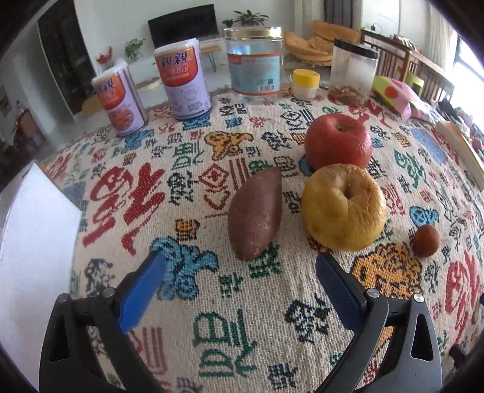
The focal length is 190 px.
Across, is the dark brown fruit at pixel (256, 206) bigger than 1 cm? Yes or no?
yes
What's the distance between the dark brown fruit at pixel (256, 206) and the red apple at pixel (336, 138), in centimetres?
8.8
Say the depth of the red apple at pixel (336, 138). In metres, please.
0.131
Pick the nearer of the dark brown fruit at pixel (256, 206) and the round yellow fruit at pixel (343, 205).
round yellow fruit
